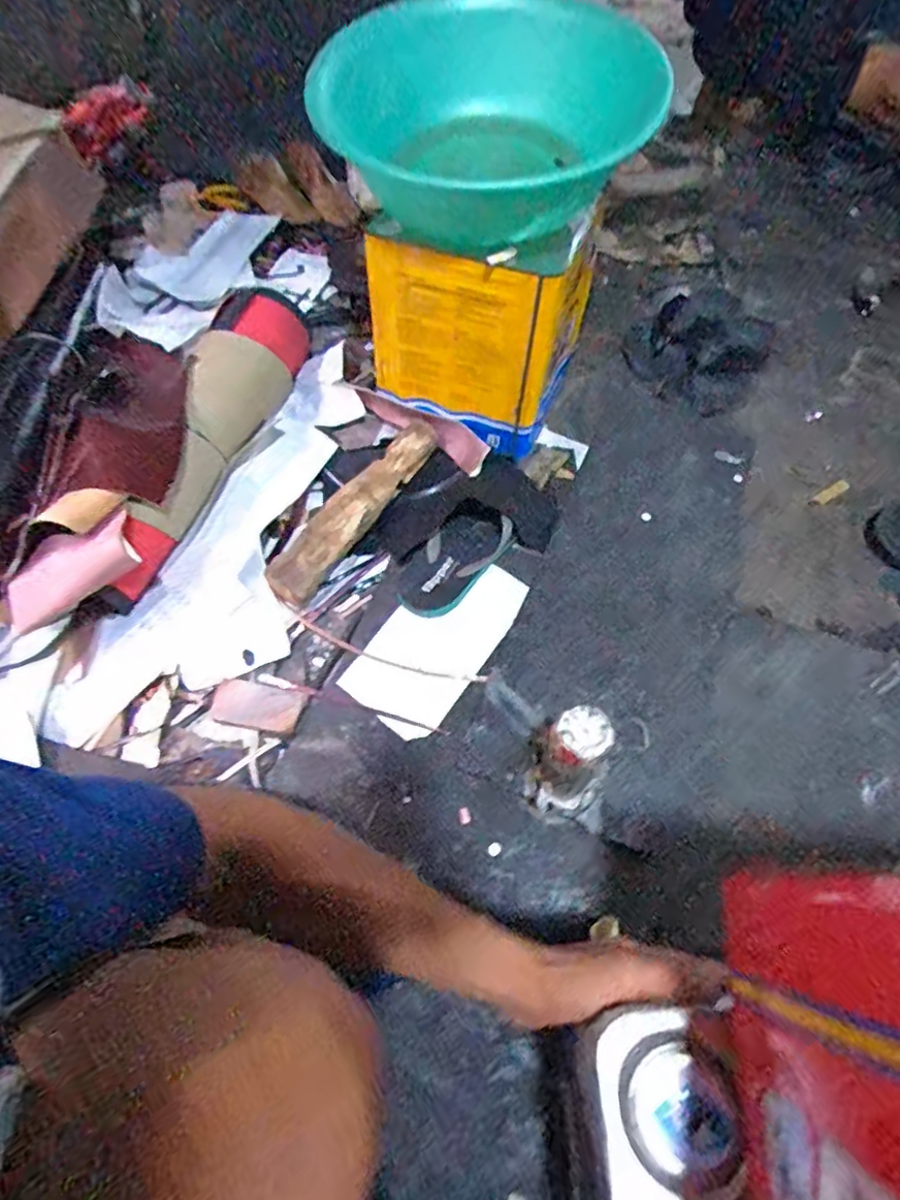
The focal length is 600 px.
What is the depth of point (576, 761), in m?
0.544
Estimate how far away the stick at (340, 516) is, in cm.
78.4
